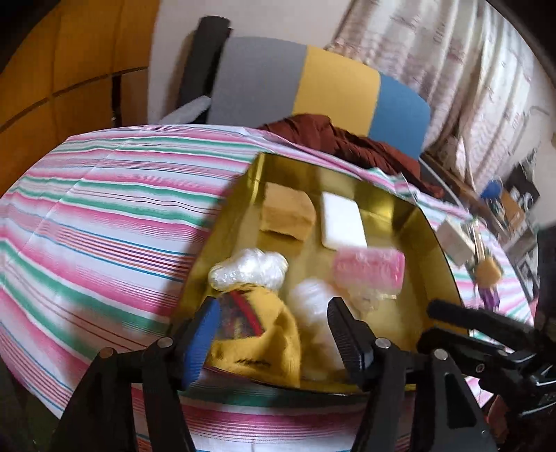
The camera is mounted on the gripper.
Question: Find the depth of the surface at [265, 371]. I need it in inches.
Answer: Somewhere near 4.5 inches.

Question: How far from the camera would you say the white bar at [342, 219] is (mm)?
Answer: About 265 millimeters from the camera.

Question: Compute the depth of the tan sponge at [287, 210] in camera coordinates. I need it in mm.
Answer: It's roughly 228 millimeters from the lens.

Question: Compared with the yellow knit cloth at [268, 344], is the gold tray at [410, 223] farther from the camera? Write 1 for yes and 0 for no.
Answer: 1

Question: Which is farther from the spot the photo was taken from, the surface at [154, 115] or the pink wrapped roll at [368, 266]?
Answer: The surface at [154, 115], by depth.

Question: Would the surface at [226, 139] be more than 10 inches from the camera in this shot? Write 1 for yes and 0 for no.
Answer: 1

